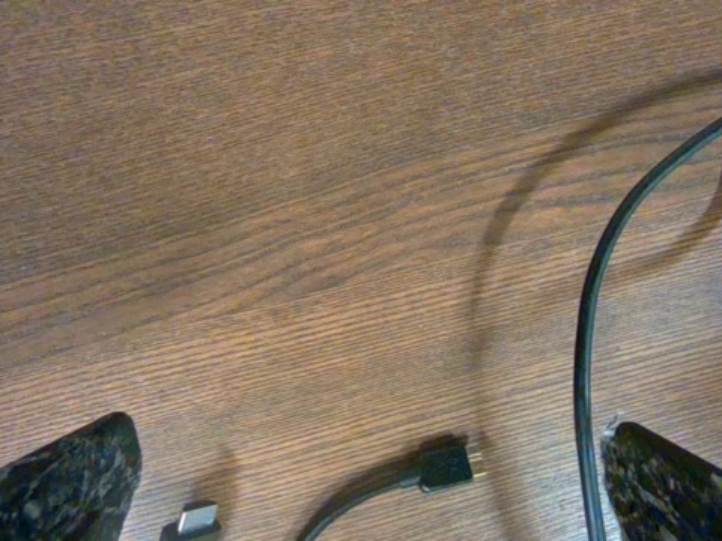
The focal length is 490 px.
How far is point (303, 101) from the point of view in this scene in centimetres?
20.1

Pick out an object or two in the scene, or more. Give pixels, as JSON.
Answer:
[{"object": "cable", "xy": [585, 346]}]

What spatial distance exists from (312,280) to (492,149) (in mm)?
93

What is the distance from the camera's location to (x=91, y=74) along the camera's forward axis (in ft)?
0.650

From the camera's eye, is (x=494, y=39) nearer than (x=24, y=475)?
No

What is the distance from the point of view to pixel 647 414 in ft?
0.670

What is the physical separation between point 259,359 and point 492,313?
97mm

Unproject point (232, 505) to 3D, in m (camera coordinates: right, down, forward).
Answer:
(-0.051, 0.094, 0.196)

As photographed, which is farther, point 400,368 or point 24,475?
point 400,368

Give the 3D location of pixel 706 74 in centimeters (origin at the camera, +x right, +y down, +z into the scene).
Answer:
(15.4, -8.8, 20.9)

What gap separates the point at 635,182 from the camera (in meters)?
0.207

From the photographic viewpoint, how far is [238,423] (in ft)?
0.645

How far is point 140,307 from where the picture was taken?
0.196m

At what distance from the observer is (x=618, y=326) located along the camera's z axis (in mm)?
204

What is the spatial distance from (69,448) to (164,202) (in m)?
0.137

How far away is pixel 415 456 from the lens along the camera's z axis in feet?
0.654

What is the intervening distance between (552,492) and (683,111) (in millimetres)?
176
